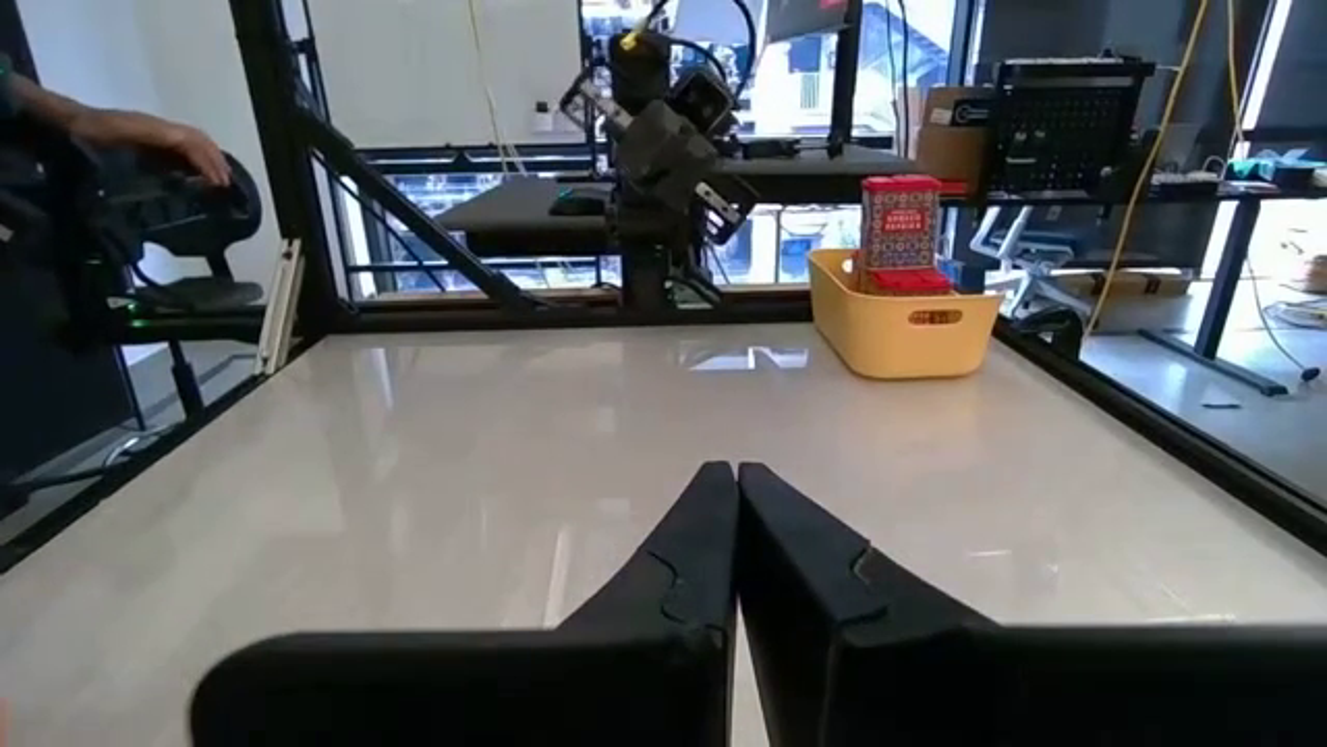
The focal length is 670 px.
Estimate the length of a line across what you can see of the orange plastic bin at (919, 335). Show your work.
Actual size ≈ 16.9 cm
Opposite edges: (813, 299), (986, 352)
Size in pixels = sqrt((986 - 813)^2 + (352 - 299)^2) = 181 px
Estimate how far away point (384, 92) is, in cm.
333.9
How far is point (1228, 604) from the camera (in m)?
0.331
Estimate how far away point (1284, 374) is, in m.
2.427
